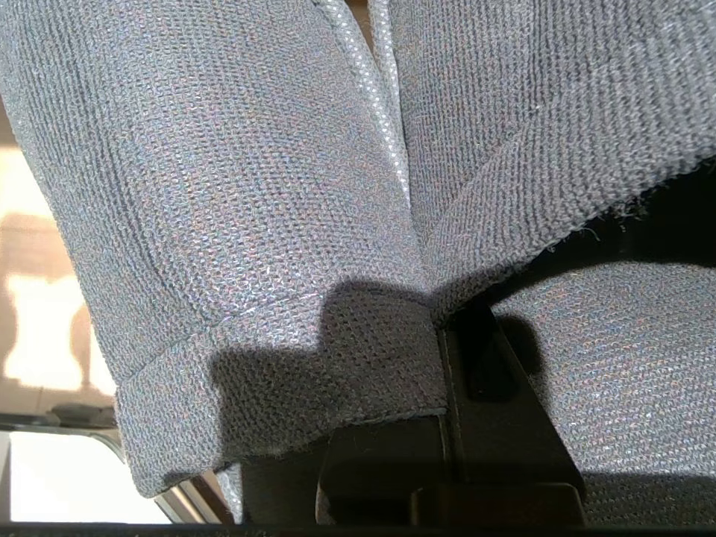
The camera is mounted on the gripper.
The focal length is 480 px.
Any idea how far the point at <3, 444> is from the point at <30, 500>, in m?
0.047 m
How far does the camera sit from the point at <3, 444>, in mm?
373 mm
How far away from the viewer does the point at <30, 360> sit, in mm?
631 mm
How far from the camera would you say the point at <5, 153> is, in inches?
27.4 in
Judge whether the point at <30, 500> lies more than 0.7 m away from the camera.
no
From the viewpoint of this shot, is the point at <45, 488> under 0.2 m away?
no
